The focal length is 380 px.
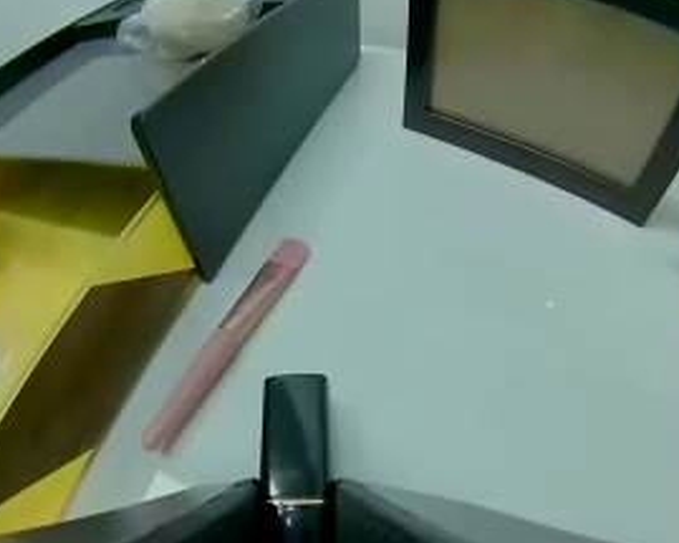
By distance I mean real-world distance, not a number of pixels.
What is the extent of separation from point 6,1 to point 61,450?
2.348 ft

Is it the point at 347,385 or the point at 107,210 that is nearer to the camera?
the point at 347,385

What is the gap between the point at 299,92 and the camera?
0.695ft

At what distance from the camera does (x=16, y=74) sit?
20.0 centimetres

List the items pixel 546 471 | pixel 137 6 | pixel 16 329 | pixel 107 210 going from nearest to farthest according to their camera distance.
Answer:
pixel 546 471 → pixel 16 329 → pixel 107 210 → pixel 137 6

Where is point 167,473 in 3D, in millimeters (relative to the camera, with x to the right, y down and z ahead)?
(-58, 69, 112)

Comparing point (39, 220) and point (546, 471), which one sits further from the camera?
point (39, 220)

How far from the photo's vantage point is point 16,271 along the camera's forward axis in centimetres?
16.6

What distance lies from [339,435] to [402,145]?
173mm

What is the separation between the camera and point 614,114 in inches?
6.25

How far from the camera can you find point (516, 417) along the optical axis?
12.4cm

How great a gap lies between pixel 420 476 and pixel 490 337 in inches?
2.39

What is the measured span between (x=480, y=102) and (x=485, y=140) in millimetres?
22

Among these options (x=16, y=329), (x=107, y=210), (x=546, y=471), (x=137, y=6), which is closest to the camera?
(x=546, y=471)

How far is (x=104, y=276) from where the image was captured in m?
0.109

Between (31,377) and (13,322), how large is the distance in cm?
9.2

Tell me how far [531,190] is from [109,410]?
0.227m

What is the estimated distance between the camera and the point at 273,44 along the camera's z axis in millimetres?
171

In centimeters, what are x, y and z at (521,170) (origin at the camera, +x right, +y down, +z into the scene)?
(10.4, -5.8, 20.9)

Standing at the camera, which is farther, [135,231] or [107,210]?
[107,210]

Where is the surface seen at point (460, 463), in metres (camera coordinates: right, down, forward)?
(0.041, 0.062, 0.115)

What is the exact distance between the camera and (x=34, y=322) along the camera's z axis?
0.146 meters

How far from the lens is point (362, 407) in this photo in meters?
0.128
